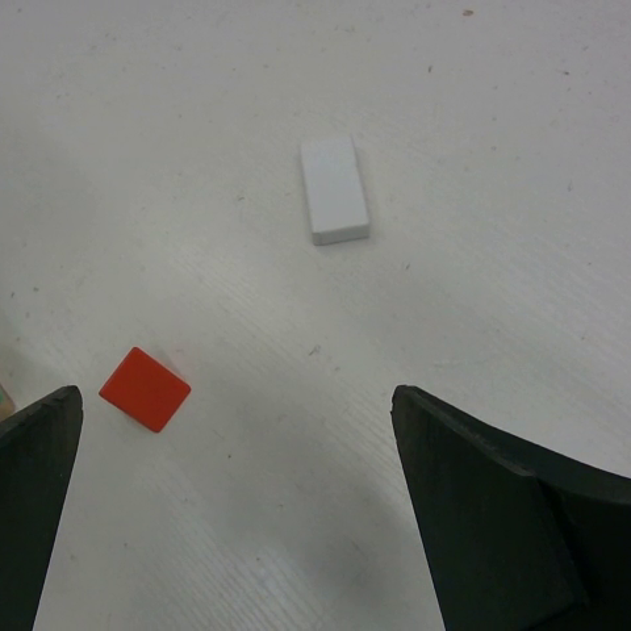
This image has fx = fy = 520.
Looking down the gripper's axis, how far ahead of the tips is the white block seen at (329, 161), in inches? Tell me briefly.

About 7 in.

Determine the left-right offset of the small red block seen at (142, 388) from the fingertips. I need it in inches. Tell me briefly.

Should be 2 in to the left.

What's the horizontal offset of the white block seen at (329, 161) from the tool tip in this view, in inches? Tell me briefly.

About 2 in to the right.

